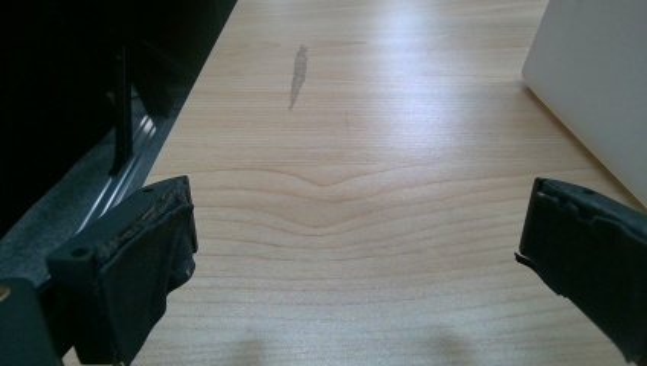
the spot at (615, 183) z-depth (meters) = 0.170
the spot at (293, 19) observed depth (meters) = 0.326
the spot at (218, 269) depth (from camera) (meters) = 0.140
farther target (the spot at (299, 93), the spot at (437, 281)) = spot at (299, 93)
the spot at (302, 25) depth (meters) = 0.314
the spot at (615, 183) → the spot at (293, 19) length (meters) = 0.289
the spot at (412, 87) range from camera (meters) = 0.236
